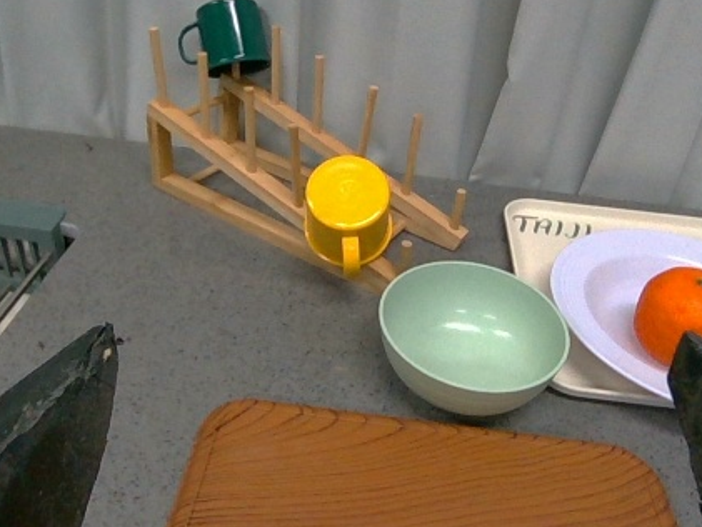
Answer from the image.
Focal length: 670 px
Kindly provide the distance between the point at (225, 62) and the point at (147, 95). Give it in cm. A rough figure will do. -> Around 14 cm.
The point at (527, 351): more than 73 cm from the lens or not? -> No.
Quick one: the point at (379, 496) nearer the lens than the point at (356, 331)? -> Yes.
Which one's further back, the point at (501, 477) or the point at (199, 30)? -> The point at (199, 30).
